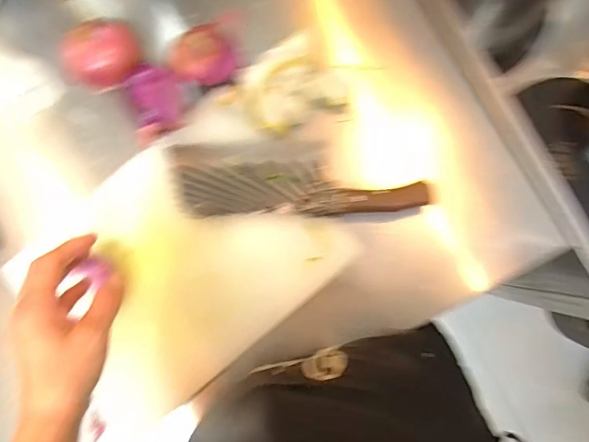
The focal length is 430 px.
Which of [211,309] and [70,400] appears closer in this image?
[70,400]

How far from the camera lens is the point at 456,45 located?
57.5 centimetres

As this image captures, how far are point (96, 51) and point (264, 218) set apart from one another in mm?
275

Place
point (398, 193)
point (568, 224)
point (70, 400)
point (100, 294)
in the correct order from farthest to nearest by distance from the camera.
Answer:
point (568, 224), point (398, 193), point (100, 294), point (70, 400)

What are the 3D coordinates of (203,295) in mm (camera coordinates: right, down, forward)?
(-108, 88, 509)

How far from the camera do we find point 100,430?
51.6cm

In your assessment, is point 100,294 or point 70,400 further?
point 100,294

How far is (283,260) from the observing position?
1.652 ft

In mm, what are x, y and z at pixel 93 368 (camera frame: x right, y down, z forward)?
(-152, 111, 323)

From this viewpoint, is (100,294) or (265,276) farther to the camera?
(265,276)

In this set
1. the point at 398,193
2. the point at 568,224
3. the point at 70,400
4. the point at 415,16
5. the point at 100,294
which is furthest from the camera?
the point at 415,16

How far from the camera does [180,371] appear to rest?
1.674 feet

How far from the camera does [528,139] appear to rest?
1.840 ft

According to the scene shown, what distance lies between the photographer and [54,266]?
34.5 centimetres

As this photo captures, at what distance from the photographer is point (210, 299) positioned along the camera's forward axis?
507 millimetres

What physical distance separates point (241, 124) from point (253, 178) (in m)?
0.064

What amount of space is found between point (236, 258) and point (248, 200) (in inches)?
2.76

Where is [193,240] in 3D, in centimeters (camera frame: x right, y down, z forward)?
(-11.9, 2.3, 50.9)

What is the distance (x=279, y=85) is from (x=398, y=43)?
254 millimetres

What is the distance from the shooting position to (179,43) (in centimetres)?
48.4

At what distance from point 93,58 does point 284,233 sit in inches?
11.88

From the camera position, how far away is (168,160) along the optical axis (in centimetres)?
51.8
